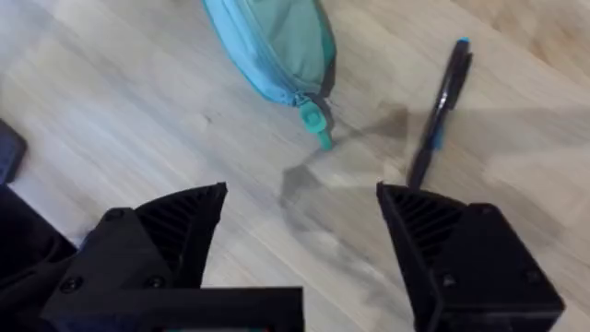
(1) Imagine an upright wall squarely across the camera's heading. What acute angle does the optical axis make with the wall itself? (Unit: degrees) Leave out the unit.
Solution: 17
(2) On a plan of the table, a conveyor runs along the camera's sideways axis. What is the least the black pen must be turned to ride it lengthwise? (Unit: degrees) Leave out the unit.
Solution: 74
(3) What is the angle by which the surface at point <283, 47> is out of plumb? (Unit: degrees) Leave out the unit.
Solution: 27
